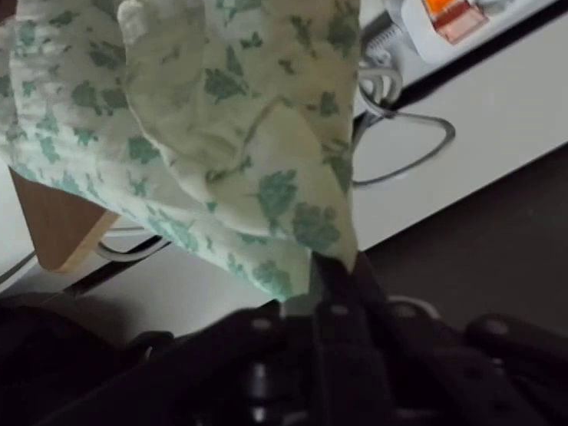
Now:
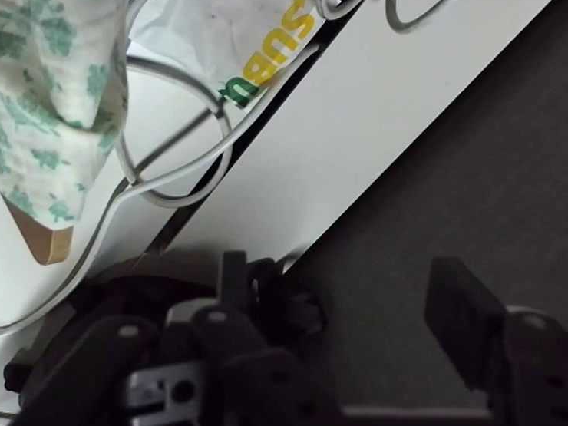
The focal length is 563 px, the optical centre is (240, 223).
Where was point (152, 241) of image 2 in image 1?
[73, 283]
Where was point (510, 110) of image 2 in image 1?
[403, 274]
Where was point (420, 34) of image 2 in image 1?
[358, 192]
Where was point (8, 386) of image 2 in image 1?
out of view
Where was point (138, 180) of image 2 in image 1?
hidden
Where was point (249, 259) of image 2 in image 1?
[152, 328]
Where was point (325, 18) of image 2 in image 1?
hidden
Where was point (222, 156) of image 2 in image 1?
hidden
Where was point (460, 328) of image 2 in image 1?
on the gripper
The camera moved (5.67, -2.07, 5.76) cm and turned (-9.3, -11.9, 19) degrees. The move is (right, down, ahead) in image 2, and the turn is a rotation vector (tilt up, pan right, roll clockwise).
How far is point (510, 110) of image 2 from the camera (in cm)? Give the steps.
Match in image 1: (403, 274)
Lens distortion: small
Without the rotation = (403, 274) rotated by (9.3, 11.9, -19) degrees = (533, 102)
Parallax in x = 533 - 510 = 23 px
Pixels from centre = 533 - 240 = 293 px
Depth = (focal length * move right - pixels from centre * move ahead) / parallax = (563 * 5.67 - 293 * 5.76) / 23 = (3192.21 - 1687.68) / 23 = 1504.53 / 23 = 65.4 cm
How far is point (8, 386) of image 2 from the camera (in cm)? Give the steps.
Match in image 1: out of view, so can't triangulate
Depth ≈ 68.8 cm
